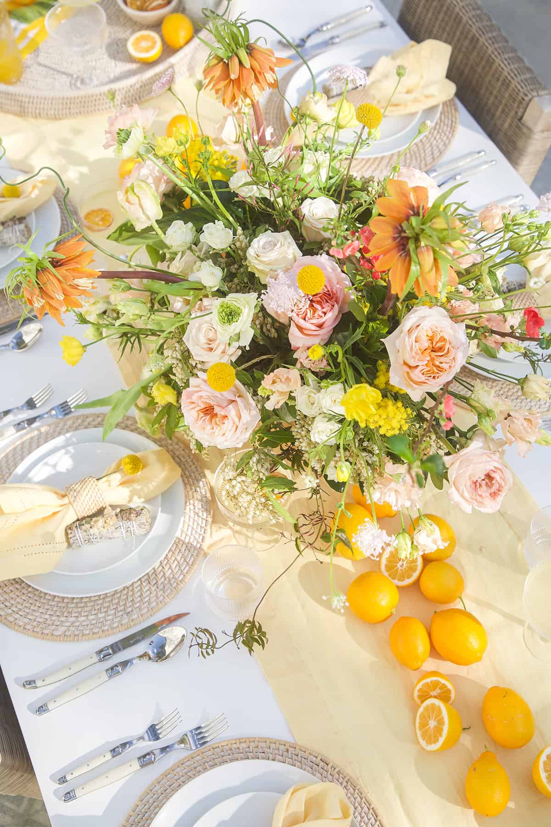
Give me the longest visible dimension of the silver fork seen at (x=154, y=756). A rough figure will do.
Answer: 22 centimetres.
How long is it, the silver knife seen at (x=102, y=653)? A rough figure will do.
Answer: 23 centimetres.
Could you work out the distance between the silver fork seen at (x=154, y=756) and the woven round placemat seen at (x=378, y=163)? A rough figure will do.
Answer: 98 centimetres.
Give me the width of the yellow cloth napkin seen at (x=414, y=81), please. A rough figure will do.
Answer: 11 centimetres.
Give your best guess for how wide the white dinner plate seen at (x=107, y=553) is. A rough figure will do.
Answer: 25 centimetres.
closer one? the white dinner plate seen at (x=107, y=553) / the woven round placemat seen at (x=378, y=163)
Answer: The white dinner plate.
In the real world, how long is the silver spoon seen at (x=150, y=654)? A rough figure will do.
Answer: 22 centimetres.
